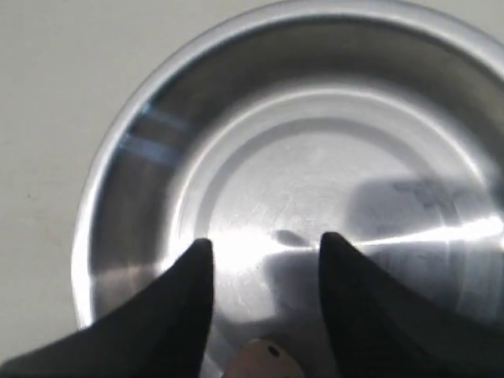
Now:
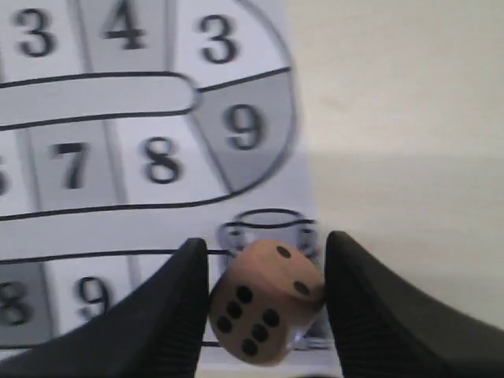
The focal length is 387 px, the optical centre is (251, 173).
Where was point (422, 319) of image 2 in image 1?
on the gripper
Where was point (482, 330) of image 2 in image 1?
on the gripper
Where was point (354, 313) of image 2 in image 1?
on the gripper
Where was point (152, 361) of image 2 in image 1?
on the gripper
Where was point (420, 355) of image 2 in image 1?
on the gripper
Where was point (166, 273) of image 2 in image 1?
on the gripper
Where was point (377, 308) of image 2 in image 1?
on the gripper
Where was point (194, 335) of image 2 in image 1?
on the gripper
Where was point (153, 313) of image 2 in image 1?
on the gripper
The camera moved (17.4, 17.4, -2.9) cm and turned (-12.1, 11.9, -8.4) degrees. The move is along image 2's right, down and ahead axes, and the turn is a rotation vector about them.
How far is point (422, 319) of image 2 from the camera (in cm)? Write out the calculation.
Same point in image 1: it moves with the camera, so can't triangulate
Depth by eye ≈ 6.9 cm
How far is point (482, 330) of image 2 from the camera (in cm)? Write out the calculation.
Same point in image 1: it moves with the camera, so can't triangulate
Depth by eye ≈ 6.4 cm
